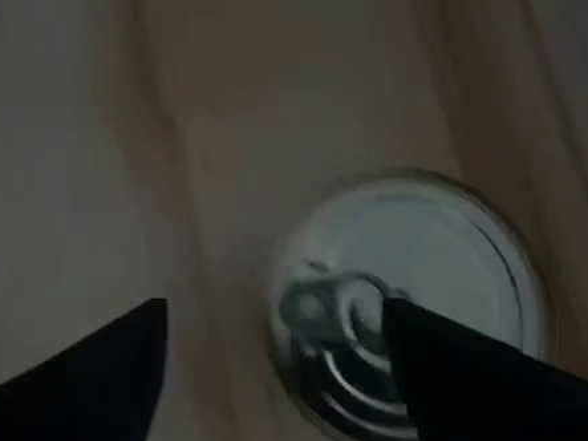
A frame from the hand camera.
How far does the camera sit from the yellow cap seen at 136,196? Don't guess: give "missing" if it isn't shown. missing
Fingertips to the gold pull-tab tin seen at 410,253: how far? Don't guess: give "missing" if it isn't shown. 8.2 cm.
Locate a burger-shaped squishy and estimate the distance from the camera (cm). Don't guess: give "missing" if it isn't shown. missing
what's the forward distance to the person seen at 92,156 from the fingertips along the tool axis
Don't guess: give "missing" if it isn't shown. missing
